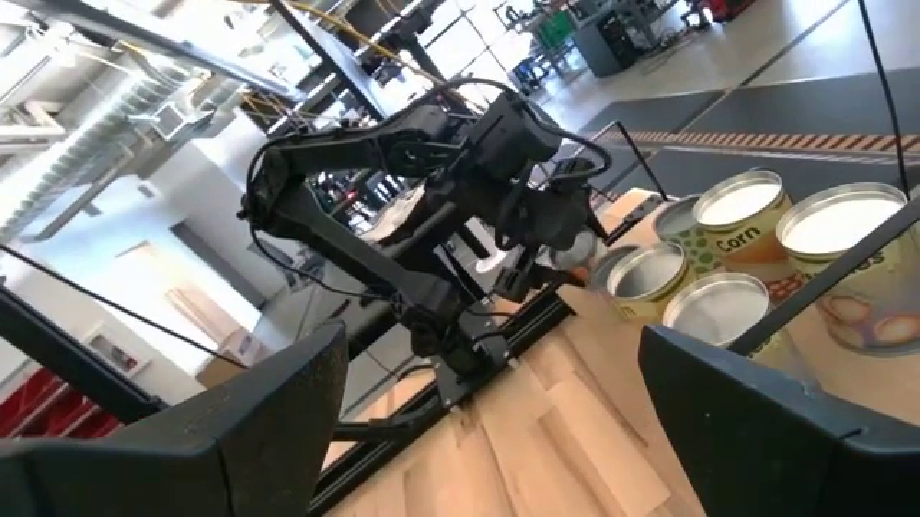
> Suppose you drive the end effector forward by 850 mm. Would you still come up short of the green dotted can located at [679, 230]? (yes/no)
no
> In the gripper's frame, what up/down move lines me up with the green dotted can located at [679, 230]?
down by 81 mm
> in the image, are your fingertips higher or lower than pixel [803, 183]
lower
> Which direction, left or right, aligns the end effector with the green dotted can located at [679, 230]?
right
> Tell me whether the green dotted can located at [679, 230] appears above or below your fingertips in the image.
above
